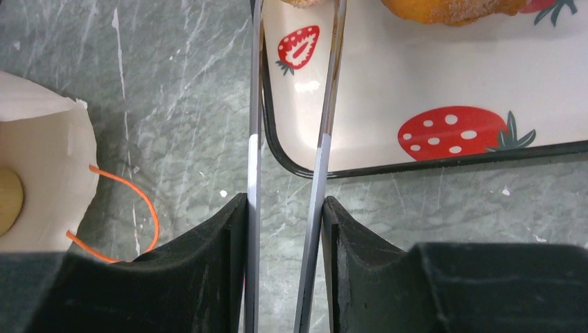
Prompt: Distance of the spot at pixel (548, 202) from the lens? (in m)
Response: Looks like 0.19 meters.

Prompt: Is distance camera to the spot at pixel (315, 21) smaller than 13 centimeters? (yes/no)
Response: no

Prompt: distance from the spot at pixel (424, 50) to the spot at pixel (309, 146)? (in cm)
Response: The distance is about 11 centimeters.

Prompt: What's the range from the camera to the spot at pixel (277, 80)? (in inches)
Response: Close to 10 inches.

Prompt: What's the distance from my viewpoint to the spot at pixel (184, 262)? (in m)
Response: Around 0.07 meters.

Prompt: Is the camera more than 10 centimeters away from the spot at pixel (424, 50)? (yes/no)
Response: yes

